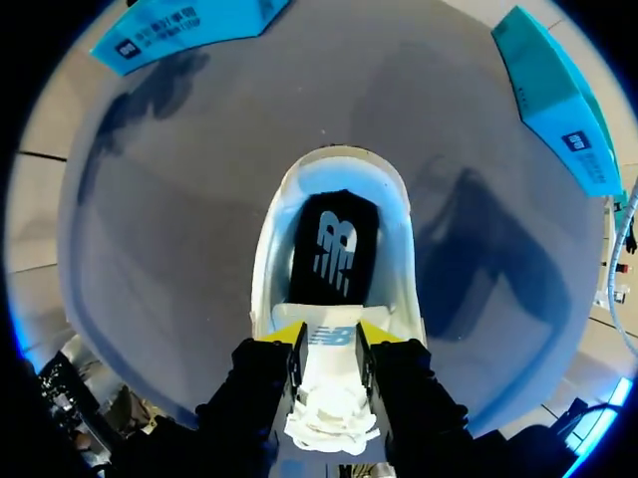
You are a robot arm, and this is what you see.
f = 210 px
Say the depth of the insole located at <334, 250>.

About 149 mm from the camera.

Distance of point <256, 170> relative to the insole located at <334, 250>?

My estimate is 107 mm.

What distance is point <341, 94> from the camera at?

Its depth is about 175 mm.

Depth estimate for point <157, 272>, please.

That's 181 mm.

Guess how far point <212, 86> is from the lens.

Looks like 166 mm.

Between point <379, 69> and point <341, 94>, what's the distance?

~65 mm

If I'm looking through this camera, how far away is point <379, 69>?

174 mm, roughly.

